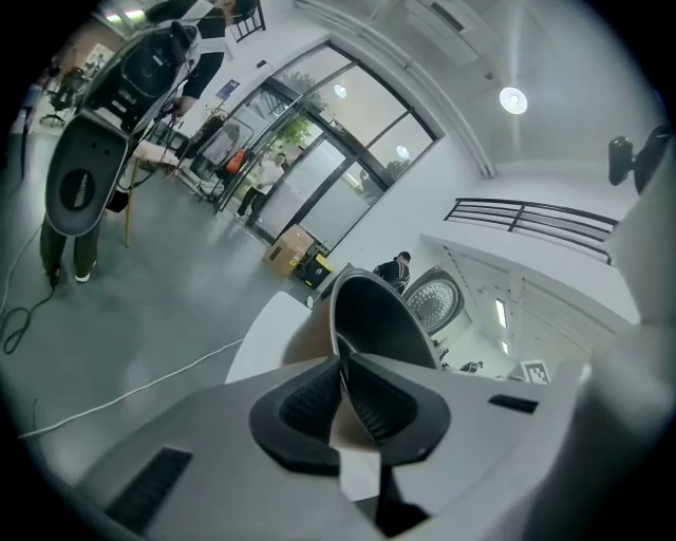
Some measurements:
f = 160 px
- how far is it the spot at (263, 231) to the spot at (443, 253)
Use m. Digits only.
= 4.15
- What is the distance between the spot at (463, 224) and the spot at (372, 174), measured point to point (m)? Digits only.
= 2.03
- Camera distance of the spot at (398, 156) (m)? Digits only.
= 2.87
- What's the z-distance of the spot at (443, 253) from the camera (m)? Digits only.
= 3.51
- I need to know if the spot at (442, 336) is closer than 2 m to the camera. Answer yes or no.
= no
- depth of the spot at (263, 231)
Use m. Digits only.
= 3.04
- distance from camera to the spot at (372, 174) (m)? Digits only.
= 2.95
